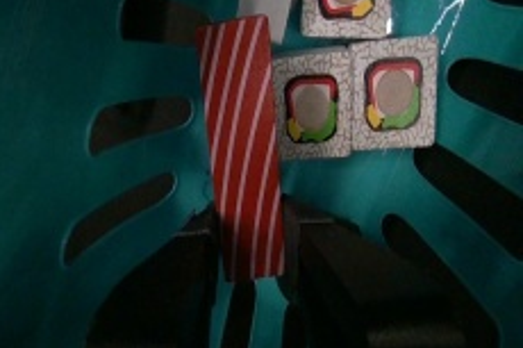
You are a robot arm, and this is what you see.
How much jaw opening does the red-and-white striped salmon strip require?
About 0.023m
How far is the red-and-white striped salmon strip from me, looking through this camera?
About 0.120m
